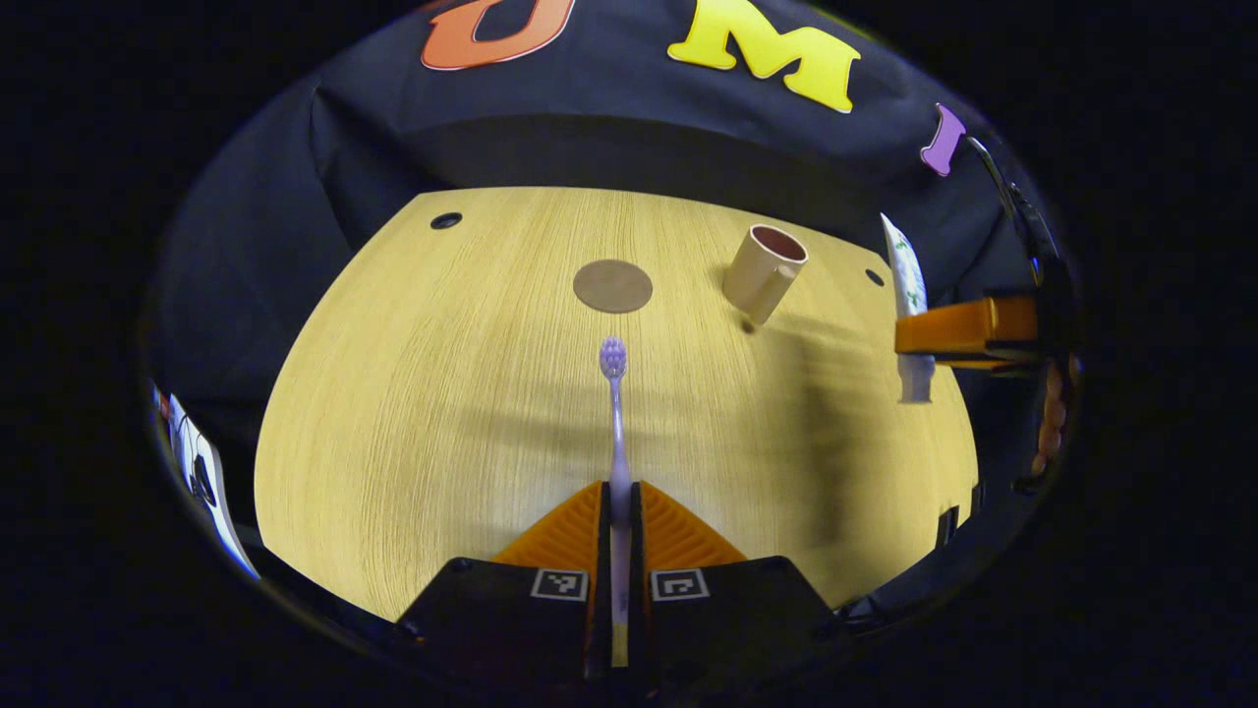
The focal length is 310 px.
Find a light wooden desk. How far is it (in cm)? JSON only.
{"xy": [442, 392], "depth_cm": 24.8}
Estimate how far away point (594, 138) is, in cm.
40.8
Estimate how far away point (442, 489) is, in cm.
20.1
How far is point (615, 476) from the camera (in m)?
0.146
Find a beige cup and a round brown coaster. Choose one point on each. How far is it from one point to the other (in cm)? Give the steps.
Beige cup: at (760, 270), depth: about 29.7 cm
Round brown coaster: at (612, 285), depth: about 34.7 cm
Gap in the image plane: about 15.6 cm
Depth gap = 34.7 - 29.7 = 5.0 cm
Distance = sqrt(gap in the image plane^2 + depth gap^2) = sqrt(15.6^2 + 5.0^2) = 16.4 cm
